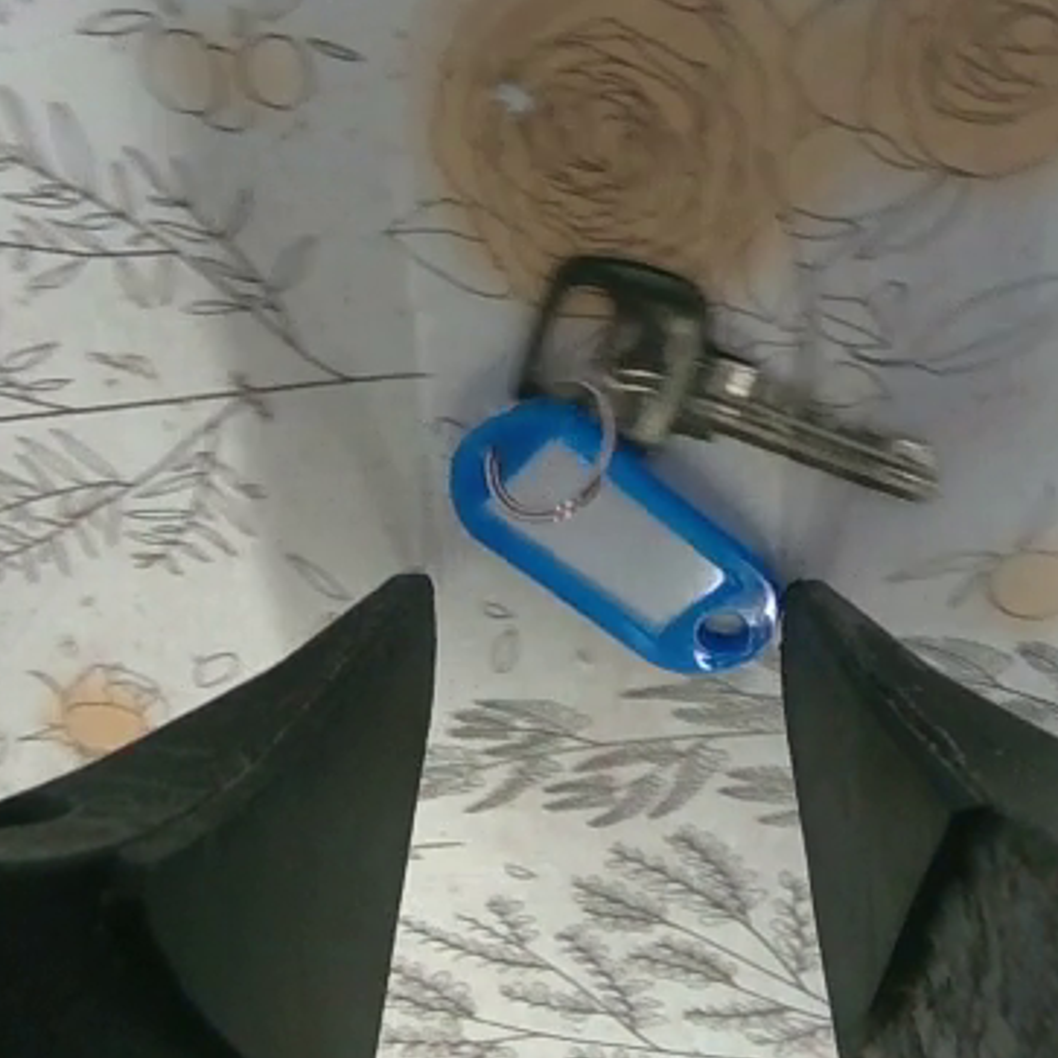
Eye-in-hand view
<question>How far away from the viewer does the blue-tagged key at (552, 494) sit in centimeters? Return JSON.</question>
<answer>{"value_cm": 14.6}</answer>
<question>Estimate the actual length of the blue-tagged key at (552, 494). Report lengths in centimeters. Return JSON.</question>
<answer>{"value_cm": 4.8}</answer>
